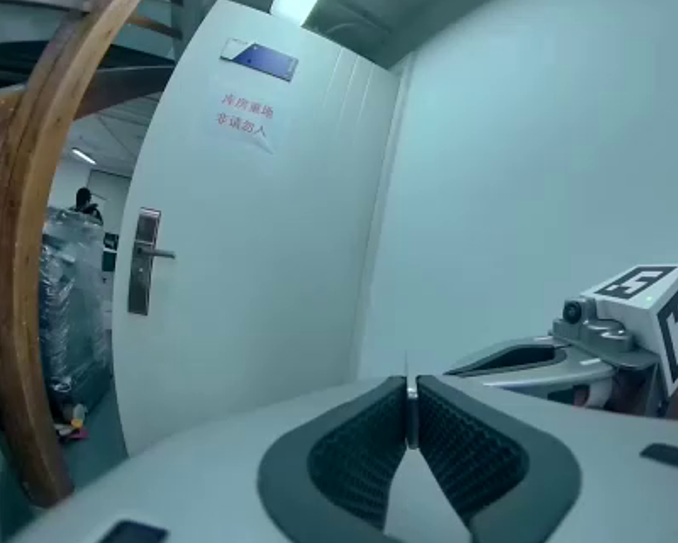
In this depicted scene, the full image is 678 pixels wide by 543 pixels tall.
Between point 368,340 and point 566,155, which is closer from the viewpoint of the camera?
point 566,155

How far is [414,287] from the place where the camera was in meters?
0.84

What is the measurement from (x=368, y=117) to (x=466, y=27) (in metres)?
0.59

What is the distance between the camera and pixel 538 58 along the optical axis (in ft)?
1.53

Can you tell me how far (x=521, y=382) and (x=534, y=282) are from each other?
525 mm

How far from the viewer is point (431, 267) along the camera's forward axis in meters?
0.78

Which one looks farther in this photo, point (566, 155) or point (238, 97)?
point (238, 97)

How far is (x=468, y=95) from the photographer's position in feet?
2.28

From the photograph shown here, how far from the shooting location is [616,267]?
328 millimetres

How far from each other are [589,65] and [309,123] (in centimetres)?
97.1

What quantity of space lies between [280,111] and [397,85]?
594mm

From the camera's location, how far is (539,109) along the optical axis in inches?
18.88

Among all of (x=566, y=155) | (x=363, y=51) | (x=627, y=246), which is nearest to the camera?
(x=627, y=246)

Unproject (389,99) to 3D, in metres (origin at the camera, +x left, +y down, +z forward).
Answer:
(-0.198, -0.811, 1.043)

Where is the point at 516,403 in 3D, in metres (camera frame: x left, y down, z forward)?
(-0.056, 0.046, 0.067)

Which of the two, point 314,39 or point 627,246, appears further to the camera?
point 314,39

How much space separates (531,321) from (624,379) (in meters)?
0.49

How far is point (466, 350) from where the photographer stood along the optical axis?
25.32 inches

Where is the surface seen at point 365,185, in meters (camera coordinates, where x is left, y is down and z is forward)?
(-0.102, -0.363, 1.051)

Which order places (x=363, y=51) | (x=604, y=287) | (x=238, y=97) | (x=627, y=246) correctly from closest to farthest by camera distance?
(x=604, y=287)
(x=627, y=246)
(x=238, y=97)
(x=363, y=51)

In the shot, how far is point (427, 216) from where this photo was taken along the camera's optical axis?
32.07 inches

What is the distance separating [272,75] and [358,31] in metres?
0.85

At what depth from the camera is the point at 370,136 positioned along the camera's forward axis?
1.04 metres
